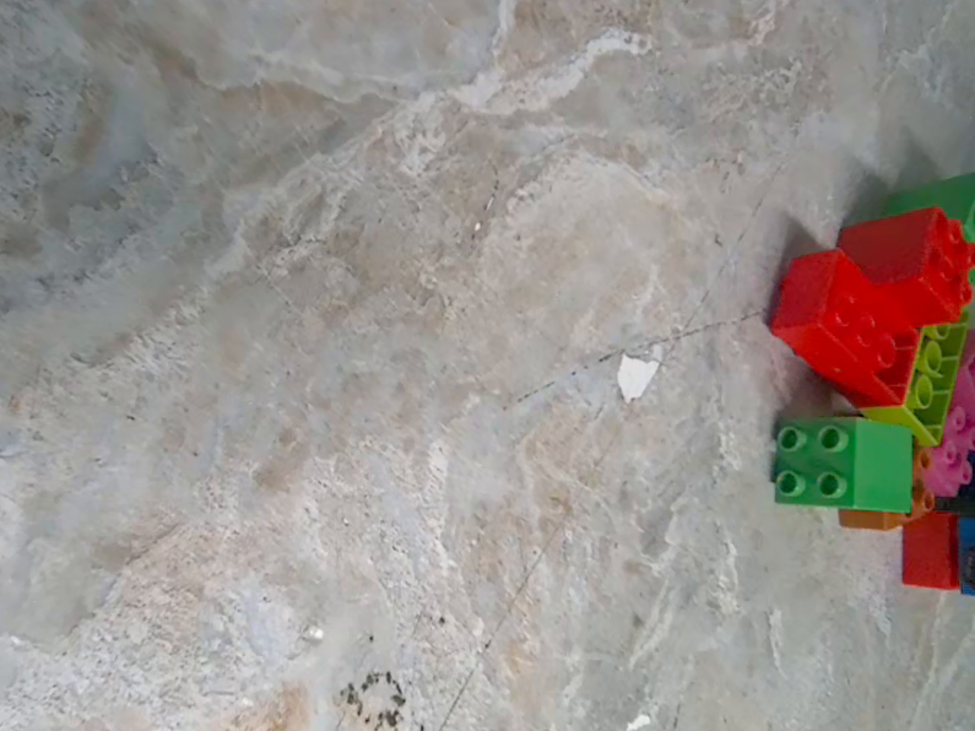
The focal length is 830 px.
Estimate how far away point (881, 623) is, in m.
0.373
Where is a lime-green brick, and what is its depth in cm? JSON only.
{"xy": [968, 193], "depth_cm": 35.2}
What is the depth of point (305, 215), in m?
0.222
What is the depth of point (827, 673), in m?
0.350
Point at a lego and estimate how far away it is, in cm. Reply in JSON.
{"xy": [845, 459], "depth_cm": 31.0}
